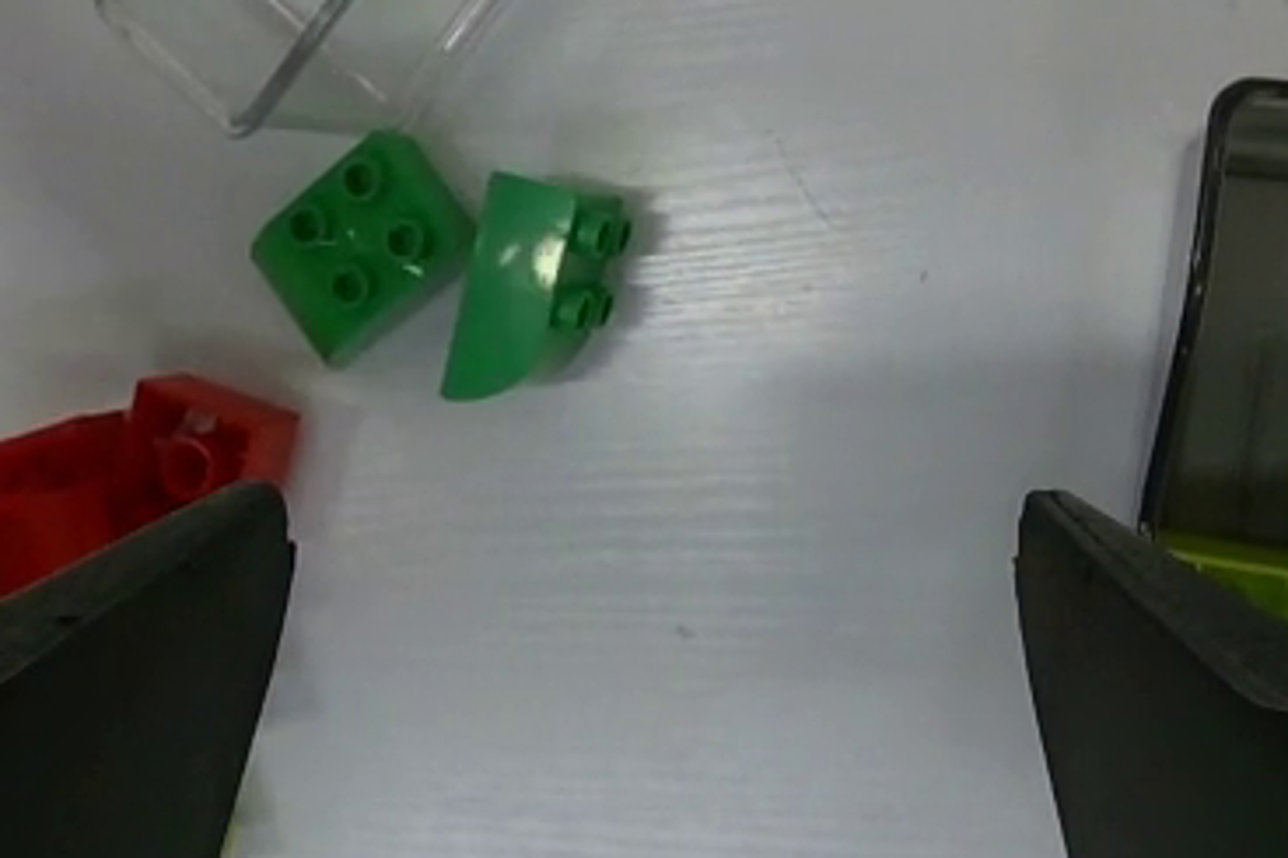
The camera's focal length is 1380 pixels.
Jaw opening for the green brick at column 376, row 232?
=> 4.4 cm
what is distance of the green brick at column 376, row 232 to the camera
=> 29.1 cm
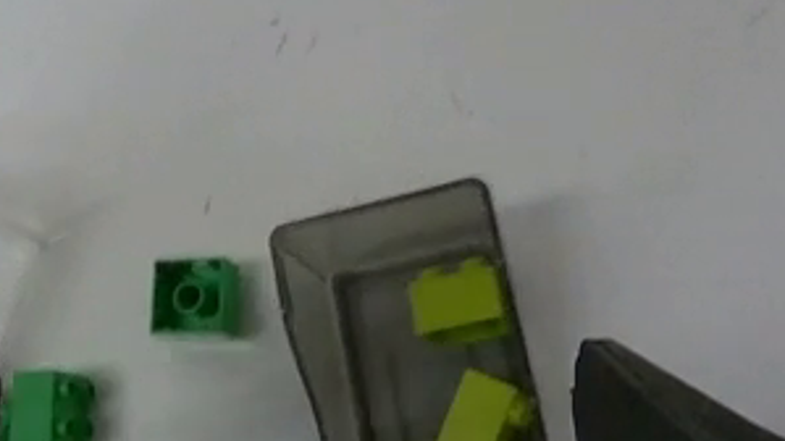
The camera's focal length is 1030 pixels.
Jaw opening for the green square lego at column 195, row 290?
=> 3.6 cm
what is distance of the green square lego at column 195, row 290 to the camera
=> 43.0 cm
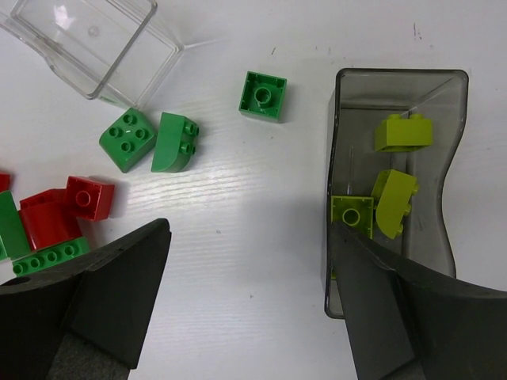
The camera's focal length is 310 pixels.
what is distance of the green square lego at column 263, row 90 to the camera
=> 24.6 cm
